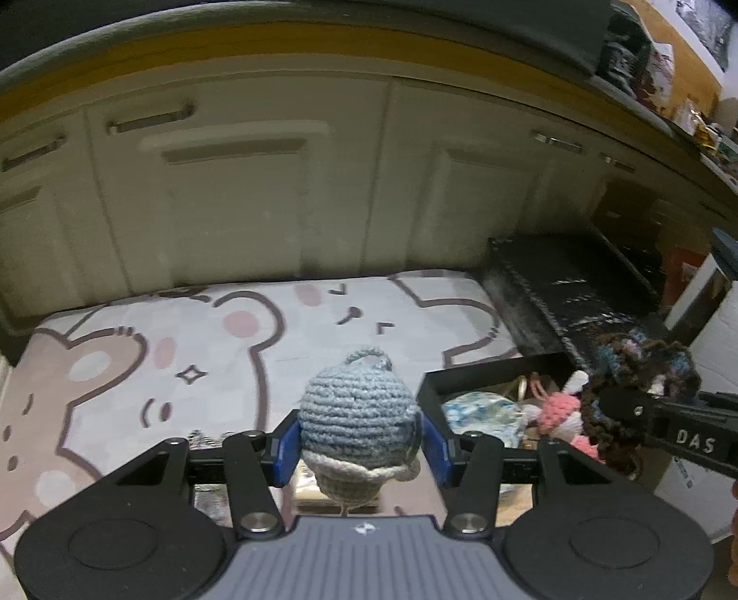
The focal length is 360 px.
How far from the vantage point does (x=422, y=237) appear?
52.6cm

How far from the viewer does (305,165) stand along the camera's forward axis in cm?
40.2

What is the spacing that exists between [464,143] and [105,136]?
44.1 centimetres

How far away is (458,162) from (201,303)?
393 millimetres

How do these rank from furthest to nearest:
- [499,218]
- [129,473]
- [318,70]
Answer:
[499,218]
[318,70]
[129,473]

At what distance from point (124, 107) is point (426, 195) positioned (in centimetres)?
39.9

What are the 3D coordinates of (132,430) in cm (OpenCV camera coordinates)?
(-25.1, 13.1, 29.9)

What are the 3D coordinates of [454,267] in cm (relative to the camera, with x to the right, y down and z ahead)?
(14.2, -5.6, 58.2)

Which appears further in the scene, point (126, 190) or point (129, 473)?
point (126, 190)

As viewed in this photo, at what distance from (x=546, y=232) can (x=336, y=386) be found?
580mm

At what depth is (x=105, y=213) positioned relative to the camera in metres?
0.351

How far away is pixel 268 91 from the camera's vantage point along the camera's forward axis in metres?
0.325

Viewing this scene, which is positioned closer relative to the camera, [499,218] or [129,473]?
[129,473]

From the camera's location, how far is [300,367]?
39.7 centimetres

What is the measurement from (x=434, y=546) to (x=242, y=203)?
431mm

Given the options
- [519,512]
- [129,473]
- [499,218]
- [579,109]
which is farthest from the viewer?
[499,218]

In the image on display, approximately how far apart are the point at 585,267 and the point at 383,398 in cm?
51.4

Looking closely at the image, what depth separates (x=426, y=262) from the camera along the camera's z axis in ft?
1.841

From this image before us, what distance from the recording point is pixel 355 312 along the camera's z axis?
47.4 centimetres

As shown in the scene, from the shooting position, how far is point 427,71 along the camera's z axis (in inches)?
13.32

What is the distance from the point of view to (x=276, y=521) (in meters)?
0.057

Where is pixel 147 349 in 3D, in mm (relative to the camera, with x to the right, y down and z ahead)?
(-275, 56, 379)
